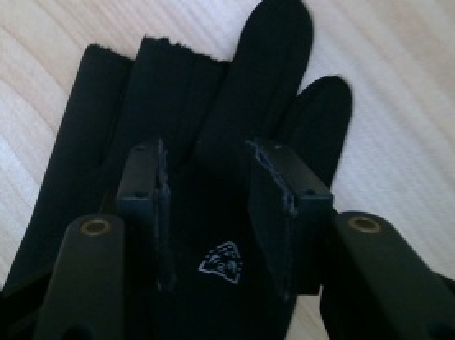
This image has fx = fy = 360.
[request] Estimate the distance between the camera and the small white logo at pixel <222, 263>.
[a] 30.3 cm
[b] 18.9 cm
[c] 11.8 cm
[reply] c
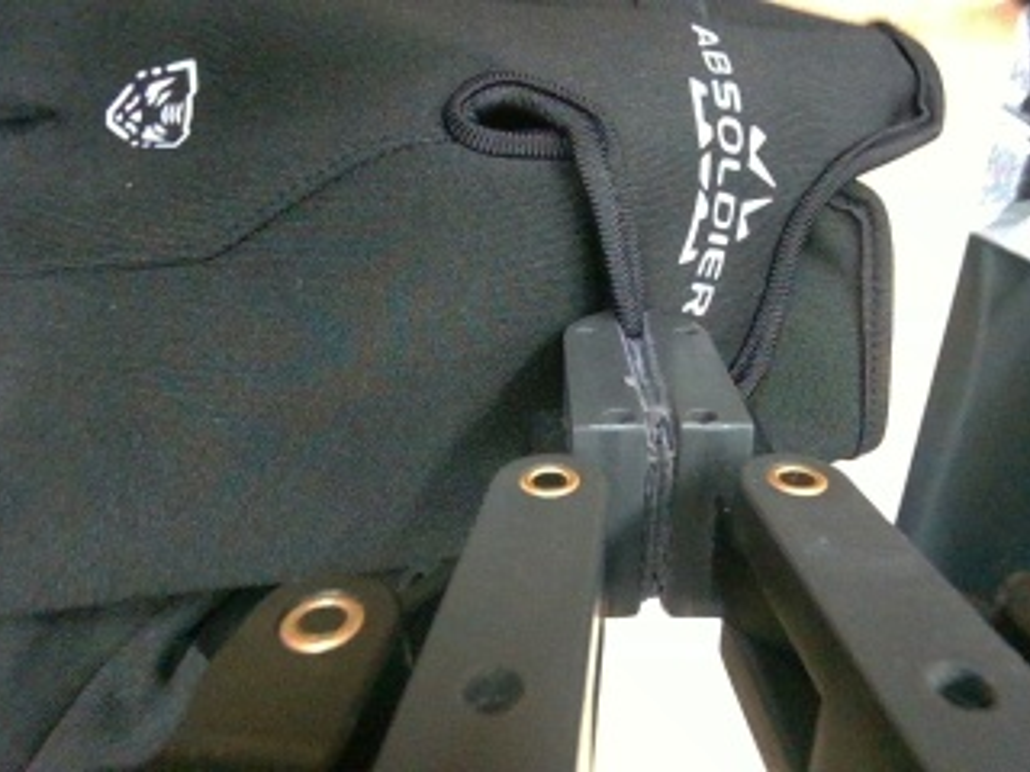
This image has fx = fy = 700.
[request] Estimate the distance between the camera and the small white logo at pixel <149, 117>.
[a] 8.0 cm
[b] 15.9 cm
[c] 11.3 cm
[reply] c
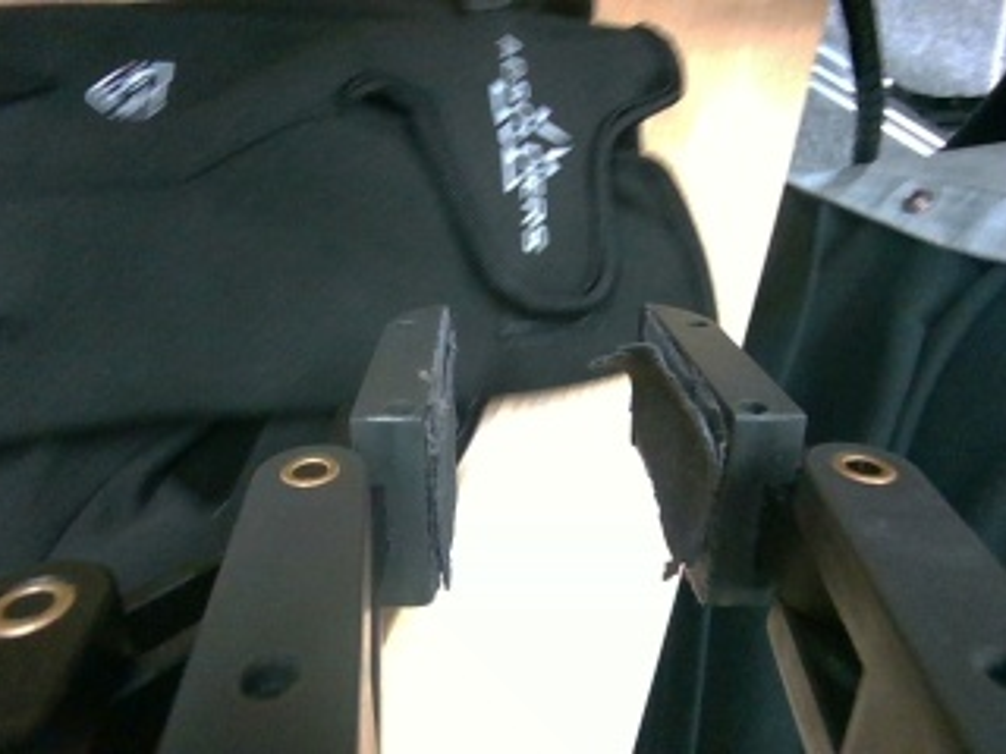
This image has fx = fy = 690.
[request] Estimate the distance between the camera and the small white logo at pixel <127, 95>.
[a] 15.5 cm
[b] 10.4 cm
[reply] a
